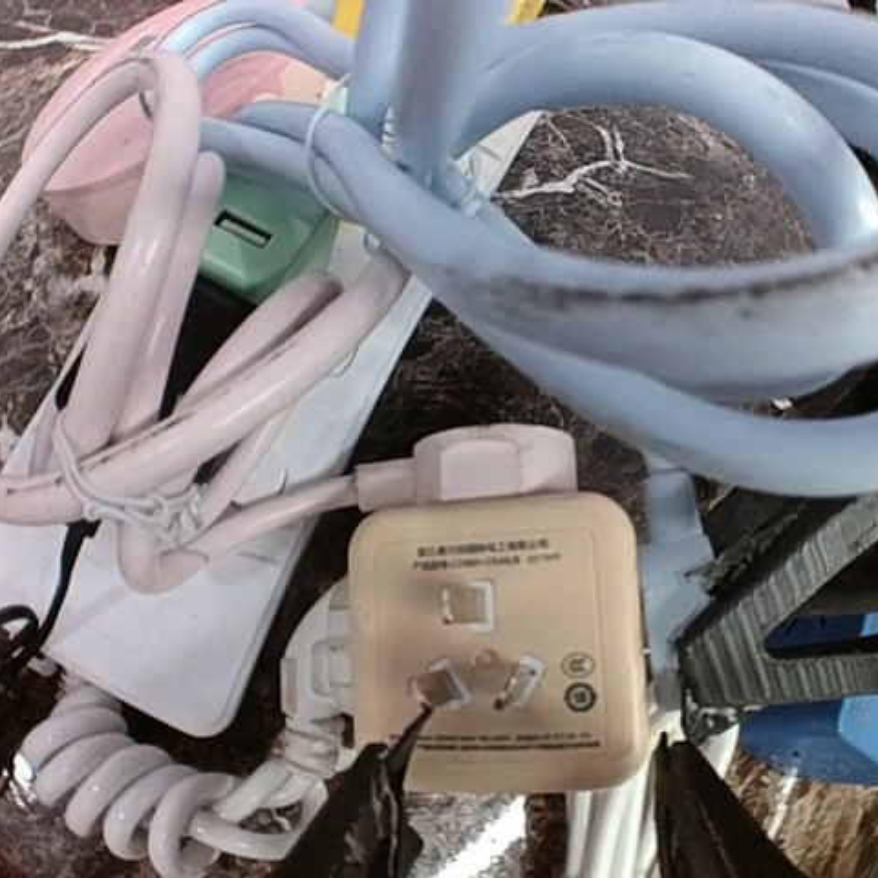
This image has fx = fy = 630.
If the hand keeps moving straight where it points, how far until the fingertips are level with the white power strip located at [172, 653] (centimeters)? A rough figure will do. Leave out the unit. 3
If the hand keeps moving straight where it points, how far until the fingertips are level with the blue plug located at [871, 739] (centimeters)? A rough figure will do. Leave out the unit. 4
If the hand keeps moving straight where it points, how far until the fingertips are level with the beige cube socket located at [498, 611] (centimeters)? A rough figure will do. Leave out the unit. 3
Does the white power strip located at [172, 653] appear on the left or right relative to the tool tip? left
